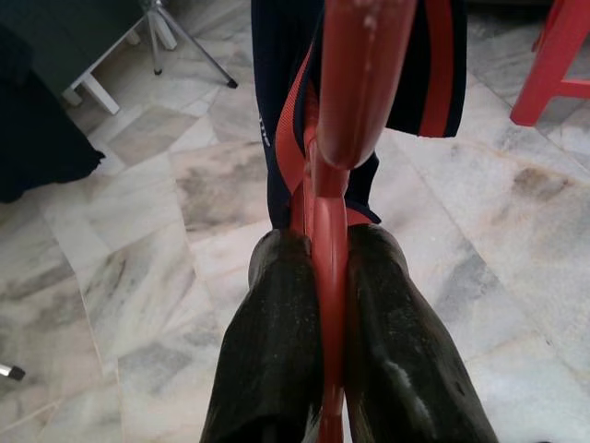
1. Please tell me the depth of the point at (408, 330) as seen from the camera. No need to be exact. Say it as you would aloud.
six centimetres
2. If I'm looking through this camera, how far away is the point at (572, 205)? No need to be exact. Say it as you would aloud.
eighty-six centimetres
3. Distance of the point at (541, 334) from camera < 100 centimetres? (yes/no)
yes
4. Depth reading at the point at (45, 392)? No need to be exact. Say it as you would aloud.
ninety-two centimetres
